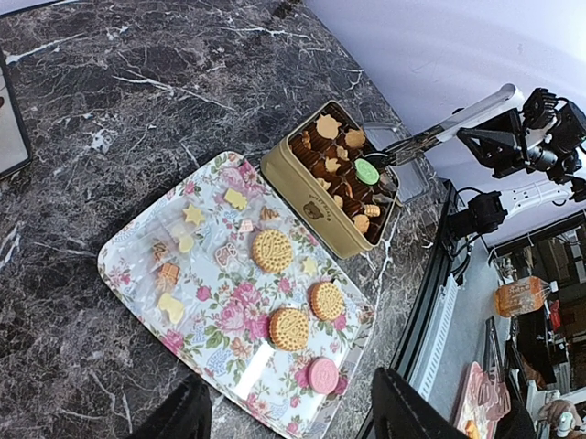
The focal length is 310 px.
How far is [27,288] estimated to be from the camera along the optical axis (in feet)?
0.63

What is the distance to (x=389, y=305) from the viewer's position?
460 millimetres

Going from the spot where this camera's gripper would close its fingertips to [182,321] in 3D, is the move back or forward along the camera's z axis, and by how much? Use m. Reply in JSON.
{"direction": "forward", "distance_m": 0.172}

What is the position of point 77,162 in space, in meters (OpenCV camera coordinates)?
(-0.201, -0.056, 0.254)

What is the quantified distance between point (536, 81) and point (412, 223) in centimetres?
53.3

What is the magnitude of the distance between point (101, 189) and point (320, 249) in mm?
263

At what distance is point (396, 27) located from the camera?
0.71m

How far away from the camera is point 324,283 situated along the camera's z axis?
0.37 m

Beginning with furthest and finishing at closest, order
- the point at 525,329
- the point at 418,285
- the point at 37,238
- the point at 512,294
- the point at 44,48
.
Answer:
the point at 525,329
the point at 512,294
the point at 418,285
the point at 44,48
the point at 37,238

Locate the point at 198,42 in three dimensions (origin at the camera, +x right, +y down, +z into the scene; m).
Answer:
(-0.133, -0.272, 0.414)

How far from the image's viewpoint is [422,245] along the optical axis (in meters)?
0.59

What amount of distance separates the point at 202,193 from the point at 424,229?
490mm

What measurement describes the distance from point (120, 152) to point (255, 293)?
0.20 m

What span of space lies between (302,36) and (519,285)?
90.6 centimetres

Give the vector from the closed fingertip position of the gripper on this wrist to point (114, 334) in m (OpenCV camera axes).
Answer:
(-0.146, 0.042, 0.135)

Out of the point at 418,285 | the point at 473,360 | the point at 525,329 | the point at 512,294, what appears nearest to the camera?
the point at 418,285

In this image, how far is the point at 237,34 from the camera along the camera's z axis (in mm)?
482

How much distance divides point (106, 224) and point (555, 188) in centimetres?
82.6

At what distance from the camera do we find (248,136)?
0.41 metres

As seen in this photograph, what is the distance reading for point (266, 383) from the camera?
11.44 inches

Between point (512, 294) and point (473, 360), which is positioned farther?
point (512, 294)

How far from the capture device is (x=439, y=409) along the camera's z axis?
451 millimetres

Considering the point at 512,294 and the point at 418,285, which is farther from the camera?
the point at 512,294

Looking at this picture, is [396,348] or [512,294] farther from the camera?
[512,294]

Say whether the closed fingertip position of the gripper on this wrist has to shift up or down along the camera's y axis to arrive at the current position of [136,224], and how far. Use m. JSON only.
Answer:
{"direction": "up", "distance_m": 0.050}

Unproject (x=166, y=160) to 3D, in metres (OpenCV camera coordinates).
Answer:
(-0.128, -0.065, 0.318)

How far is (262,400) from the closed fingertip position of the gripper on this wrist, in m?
0.23
